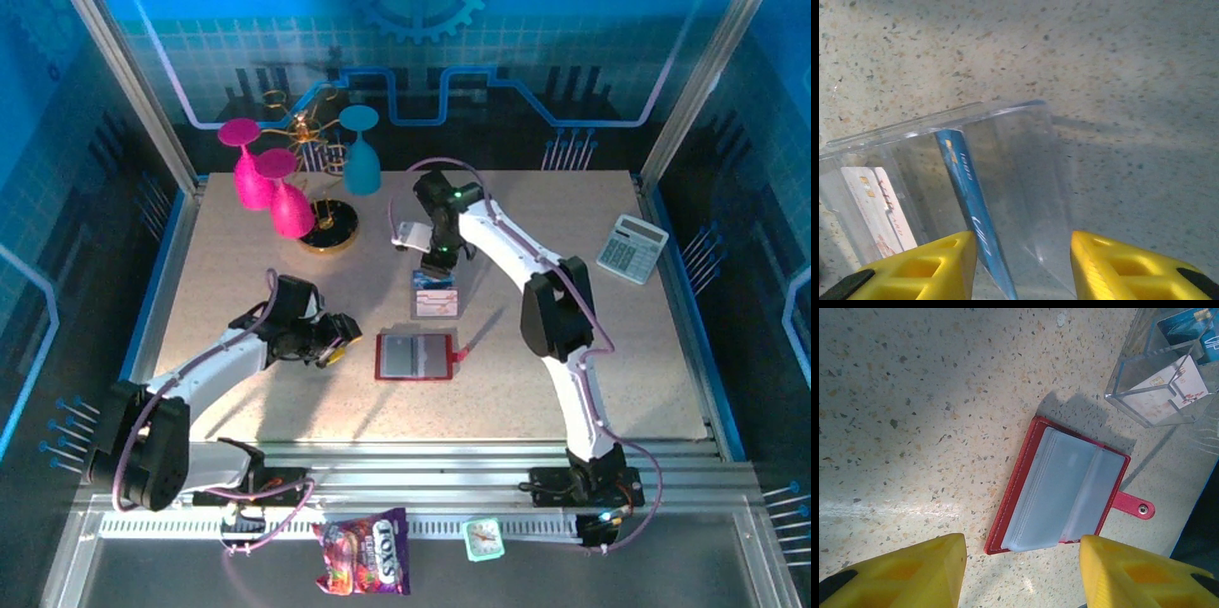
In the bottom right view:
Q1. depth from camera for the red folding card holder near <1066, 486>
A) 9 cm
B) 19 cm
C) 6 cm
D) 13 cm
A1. B) 19 cm

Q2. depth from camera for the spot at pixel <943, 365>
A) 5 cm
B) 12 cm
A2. B) 12 cm

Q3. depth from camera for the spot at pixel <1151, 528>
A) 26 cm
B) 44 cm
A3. B) 44 cm

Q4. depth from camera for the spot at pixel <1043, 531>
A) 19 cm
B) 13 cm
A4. A) 19 cm

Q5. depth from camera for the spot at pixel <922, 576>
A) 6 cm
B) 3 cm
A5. A) 6 cm

